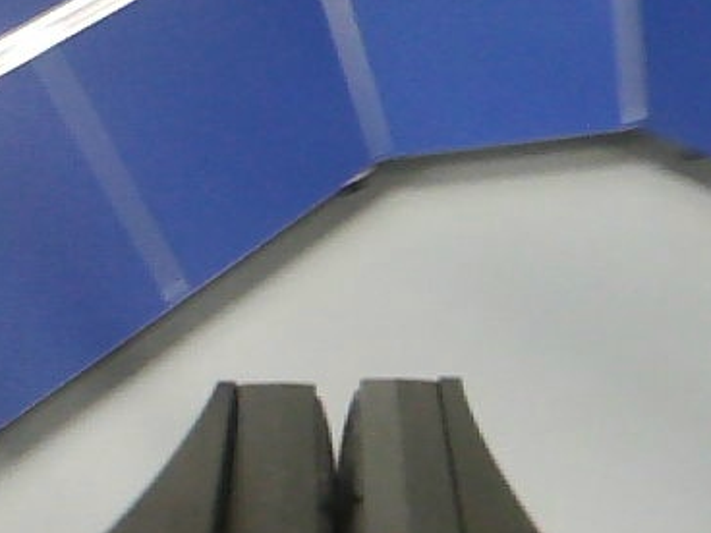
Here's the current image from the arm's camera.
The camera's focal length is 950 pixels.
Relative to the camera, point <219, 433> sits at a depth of 4.2 in.
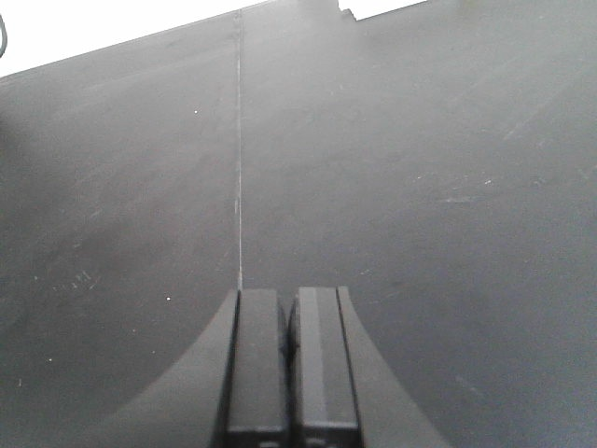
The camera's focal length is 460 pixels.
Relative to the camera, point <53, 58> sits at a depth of 30.8 in.
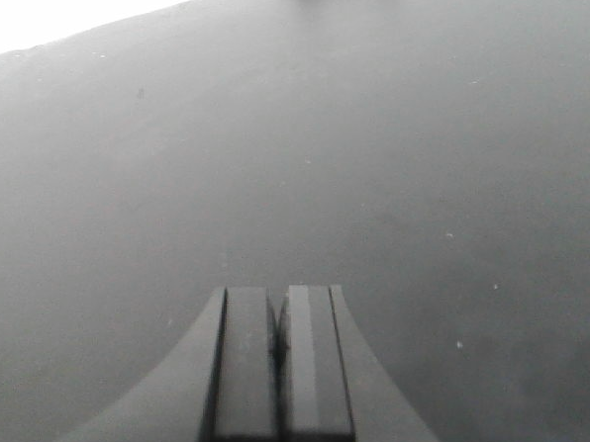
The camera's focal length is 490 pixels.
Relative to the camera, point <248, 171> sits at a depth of 14.5 in.
